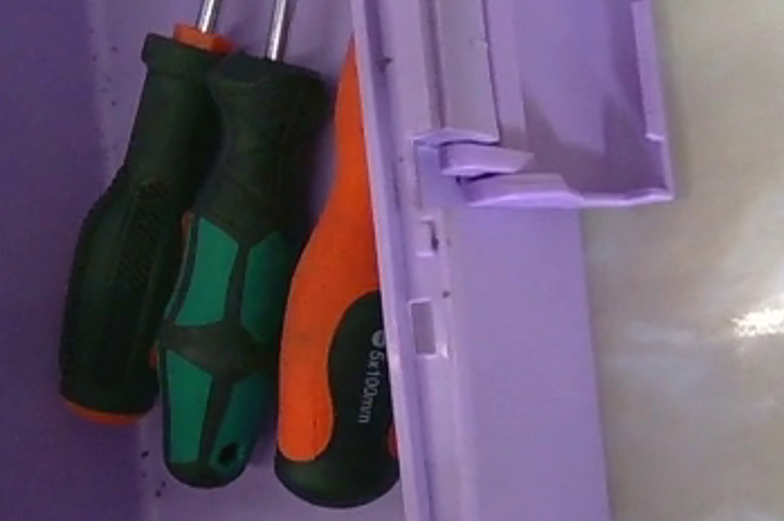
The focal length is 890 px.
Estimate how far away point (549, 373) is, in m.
0.146
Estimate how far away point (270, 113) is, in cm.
18.5
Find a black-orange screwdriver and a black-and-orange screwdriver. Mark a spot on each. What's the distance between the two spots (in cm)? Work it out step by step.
Black-orange screwdriver: pixel (338, 461), depth ≈ 17.4 cm
Black-and-orange screwdriver: pixel (133, 241), depth ≈ 20.2 cm
Difference across the image ≈ 6.9 cm
Depth difference = 20.2 - 17.4 = 2.8 cm
Straight-line distance = √(difference across the image² + depth difference²) = √(6.9² + 2.8²) = 7.4 cm
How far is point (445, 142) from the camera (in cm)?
11.5
